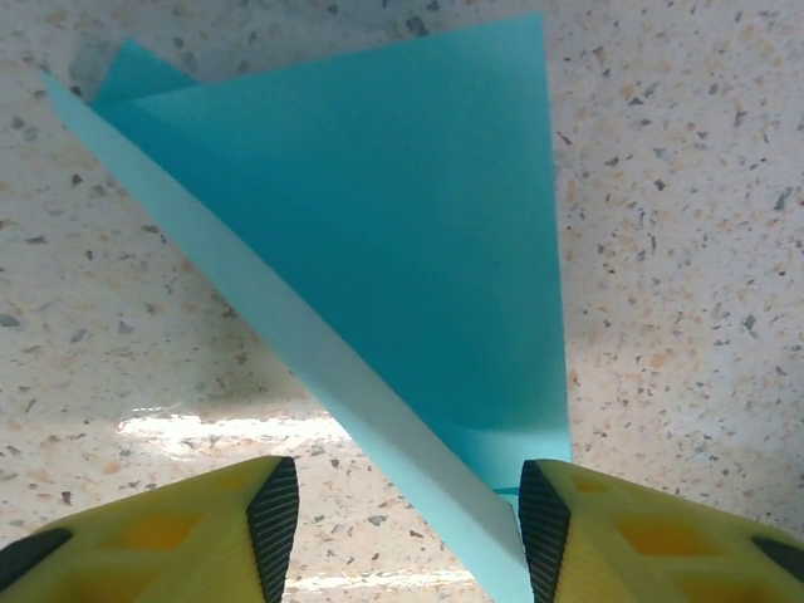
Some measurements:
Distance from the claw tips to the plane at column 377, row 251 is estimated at 0.046 m.
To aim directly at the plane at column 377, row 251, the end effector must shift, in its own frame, up.
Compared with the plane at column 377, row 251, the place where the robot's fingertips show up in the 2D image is lower.
